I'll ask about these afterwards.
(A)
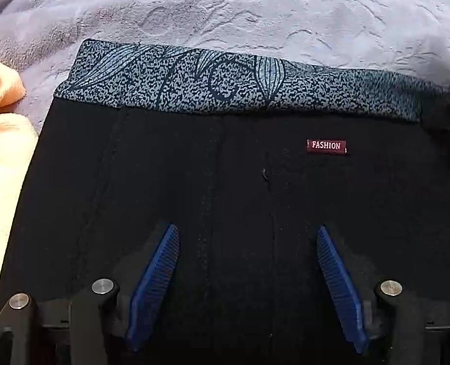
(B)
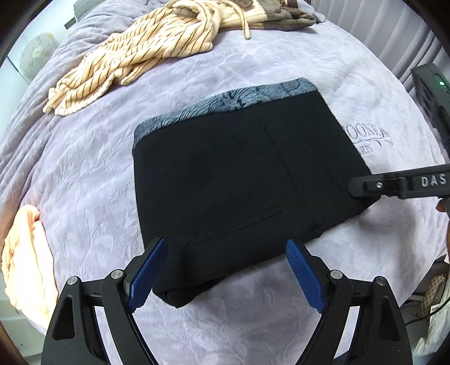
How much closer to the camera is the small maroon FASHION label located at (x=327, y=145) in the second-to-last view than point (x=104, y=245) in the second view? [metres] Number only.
0.058
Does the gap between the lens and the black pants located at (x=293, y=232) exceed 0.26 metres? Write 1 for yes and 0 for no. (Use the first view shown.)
0
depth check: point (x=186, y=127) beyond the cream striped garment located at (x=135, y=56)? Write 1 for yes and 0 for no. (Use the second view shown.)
0
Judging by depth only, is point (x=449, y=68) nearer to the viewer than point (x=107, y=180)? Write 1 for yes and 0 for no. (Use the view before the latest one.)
0
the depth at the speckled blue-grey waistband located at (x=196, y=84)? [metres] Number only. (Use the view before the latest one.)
0.150
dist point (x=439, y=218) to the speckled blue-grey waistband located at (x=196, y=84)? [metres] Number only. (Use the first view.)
0.149
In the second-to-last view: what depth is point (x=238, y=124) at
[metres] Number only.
0.147
